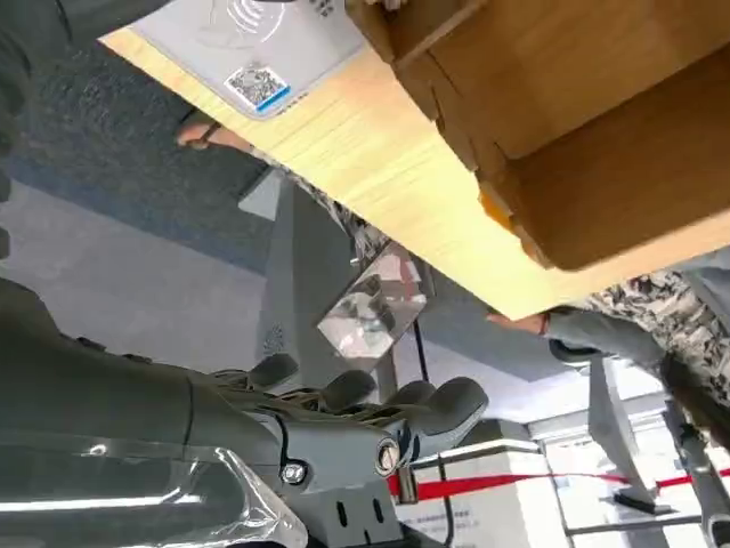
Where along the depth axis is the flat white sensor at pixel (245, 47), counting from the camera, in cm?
about 21.4 centimetres
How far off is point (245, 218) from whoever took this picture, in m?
about 1.539 metres
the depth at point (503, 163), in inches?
about 8.8 inches
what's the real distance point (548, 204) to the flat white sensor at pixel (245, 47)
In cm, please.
about 14.9 centimetres
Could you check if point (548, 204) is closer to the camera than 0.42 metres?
yes
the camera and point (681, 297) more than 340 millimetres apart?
yes
